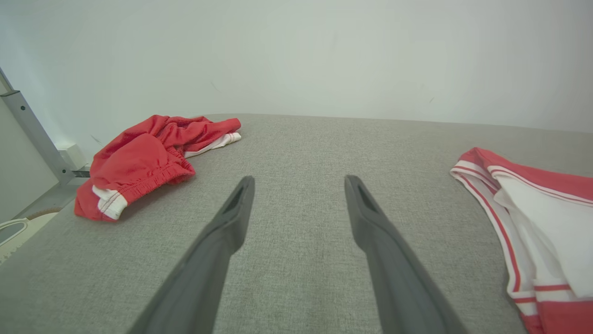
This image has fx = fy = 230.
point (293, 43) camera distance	53.3 cm
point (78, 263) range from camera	19.3 cm
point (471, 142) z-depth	35.3 cm
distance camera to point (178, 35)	54.0 cm
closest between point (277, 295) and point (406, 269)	point (406, 269)
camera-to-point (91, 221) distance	23.3 cm
